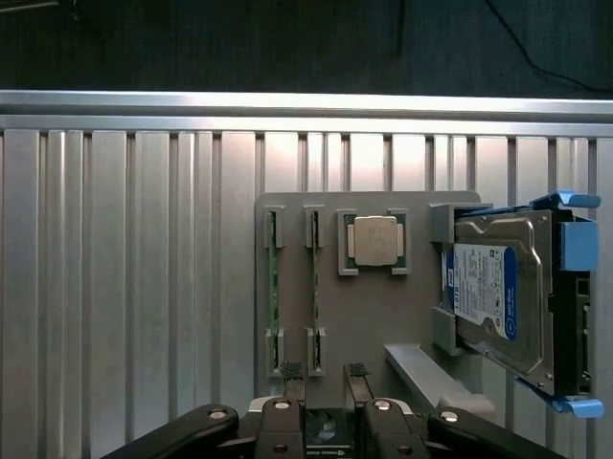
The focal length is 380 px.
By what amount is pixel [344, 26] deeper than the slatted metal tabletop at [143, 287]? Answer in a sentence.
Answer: Behind the slatted metal tabletop at [143, 287], at a greater camera distance, sits pixel [344, 26], by 878 millimetres.
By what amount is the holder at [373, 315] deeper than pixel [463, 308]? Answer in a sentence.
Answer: Behind pixel [463, 308], at a greater camera distance, sits the holder at [373, 315], by 45 millimetres.
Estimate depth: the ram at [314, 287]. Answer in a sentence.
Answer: The distance from the camera to the ram at [314, 287] is 335 millimetres.
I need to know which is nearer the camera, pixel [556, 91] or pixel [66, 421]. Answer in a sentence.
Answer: Out of pixel [556, 91] and pixel [66, 421], closest to the camera is pixel [66, 421].
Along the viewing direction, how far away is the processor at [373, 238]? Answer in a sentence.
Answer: The processor at [373, 238] is at a depth of 332 millimetres.
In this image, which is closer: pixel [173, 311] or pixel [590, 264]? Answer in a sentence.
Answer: In the depth comparison of pixel [173, 311] and pixel [590, 264], the closer one is pixel [590, 264].
